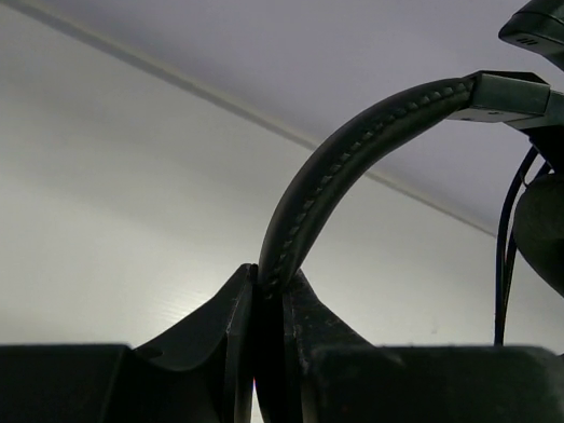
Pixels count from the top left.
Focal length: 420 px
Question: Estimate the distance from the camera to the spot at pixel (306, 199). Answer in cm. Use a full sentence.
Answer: The picture puts the spot at pixel (306, 199) at a depth of 11.9 cm.

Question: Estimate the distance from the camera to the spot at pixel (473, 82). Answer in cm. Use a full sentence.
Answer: The picture puts the spot at pixel (473, 82) at a depth of 12.2 cm.

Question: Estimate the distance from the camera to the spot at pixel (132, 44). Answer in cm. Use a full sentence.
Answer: The picture puts the spot at pixel (132, 44) at a depth of 51.6 cm.

